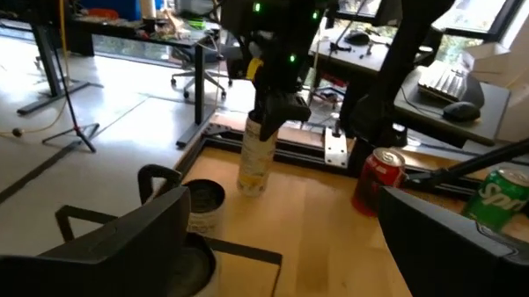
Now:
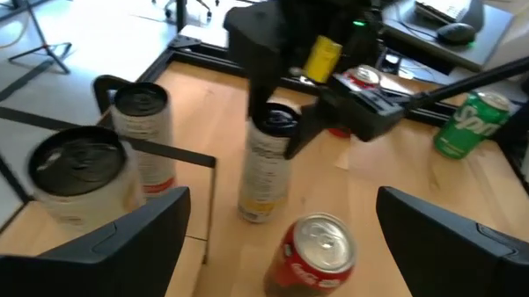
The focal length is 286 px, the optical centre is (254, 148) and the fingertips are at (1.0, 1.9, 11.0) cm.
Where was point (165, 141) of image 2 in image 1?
[219, 235]
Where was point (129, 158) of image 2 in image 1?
[215, 262]
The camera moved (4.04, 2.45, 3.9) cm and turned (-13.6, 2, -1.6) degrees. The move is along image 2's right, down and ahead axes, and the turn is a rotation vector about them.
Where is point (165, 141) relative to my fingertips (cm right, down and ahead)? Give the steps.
In image 1: (219, 235)
Lens distortion: small
Without the rotation = (219, 235) rotated by (13.6, -2, 1.6) degrees = (209, 164)
Disparity in x = 209 - 165 = 44 px
Pixels from centre = 209 - 254 = -45 px
Depth = (focal length × move right - pixels from centre × move ahead) / disparity = (286 × 4.04 - (-45) × 3.9) / 44 = (1155.44 - (-175.5)) / 44 = 1330.94 / 44 = 30.2 cm
Right of the camera = (x - centre x) × depth / focal length = (165 - 254) × 30.2 / 286 = -9.4 cm
Down from the camera = (y - centre y) × depth / focal length = (141 - 148) × 30.2 / 286 = -0.7 cm
Offset = (right, down, depth) - fingertips = (-9.4, -0.7, 30.2) - (1.0, 1.9, 11.0) = (-10.4, -2.6, 19.2) cm
Between the fingers? no
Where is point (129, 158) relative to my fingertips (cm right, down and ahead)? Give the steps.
In image 1: (215, 262)
Lens distortion: small
Without the rotation = (215, 262) rotated by (13.6, -2, 1.6) degrees = (205, 188)
Disparity in x = 205 - 129 = 76 px
Pixels from centre = 205 - 254 = -49 px
Depth = (focal length × move right - pixels from centre × move ahead) / disparity = (286 × 4.04 - (-49) × 3.9) / 76 = (1155.44 - (-191.1)) / 76 = 1346.54 / 76 = 17.7 cm
Right of the camera = (x - centre x) × depth / focal length = (129 - 254) × 17.7 / 286 = -7.7 cm
Down from the camera = (y - centre y) × depth / focal length = (158 - 148) × 17.7 / 286 = 0.6 cm
Offset = (right, down, depth) - fingertips = (-7.7, 0.6, 17.7) - (1.0, 1.9, 11.0) = (-8.7, -1.3, 6.7) cm
Between the fingers? no
